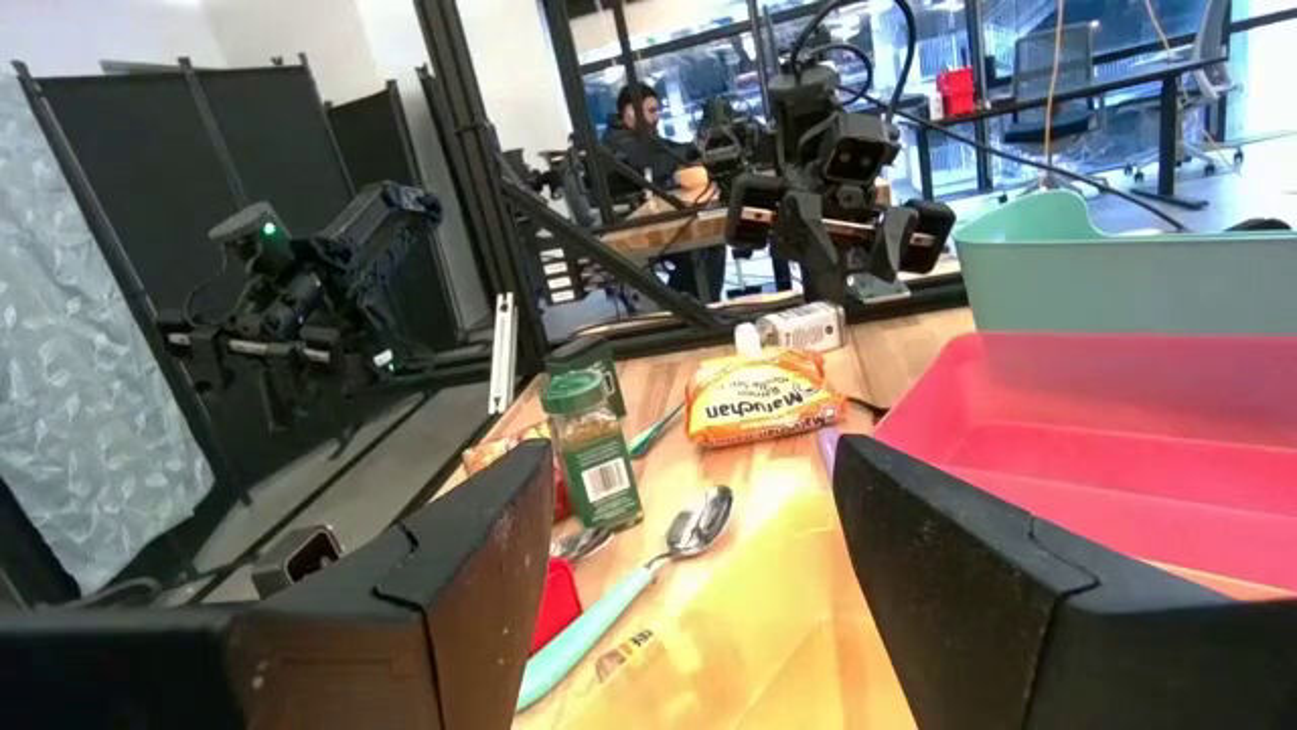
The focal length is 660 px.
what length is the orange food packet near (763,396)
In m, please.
0.116
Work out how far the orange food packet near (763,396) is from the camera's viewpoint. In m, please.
0.528
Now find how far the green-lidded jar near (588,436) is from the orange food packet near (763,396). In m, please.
0.168
